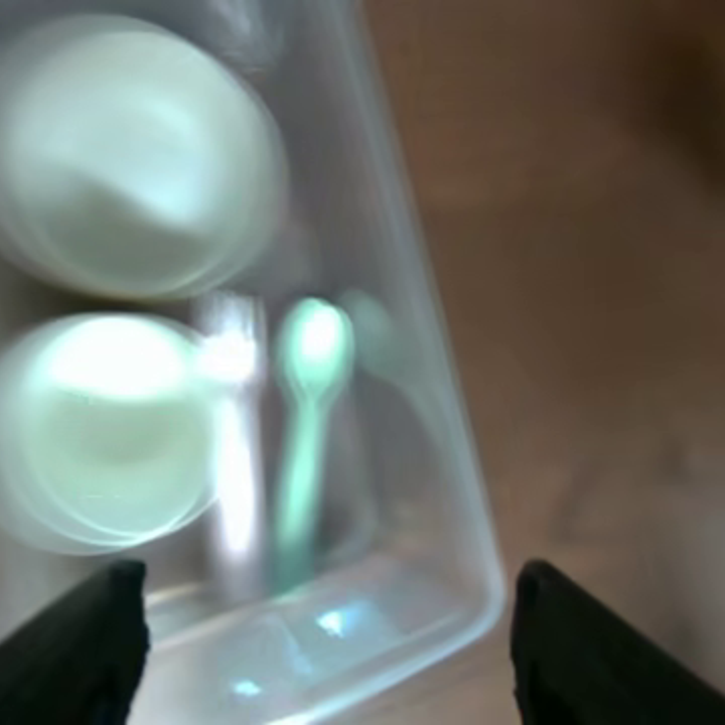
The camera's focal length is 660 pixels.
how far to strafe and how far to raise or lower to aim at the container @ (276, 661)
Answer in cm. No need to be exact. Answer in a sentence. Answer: Slide 2cm left and 23cm down.
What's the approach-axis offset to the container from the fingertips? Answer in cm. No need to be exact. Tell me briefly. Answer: 18cm from the fingertips.
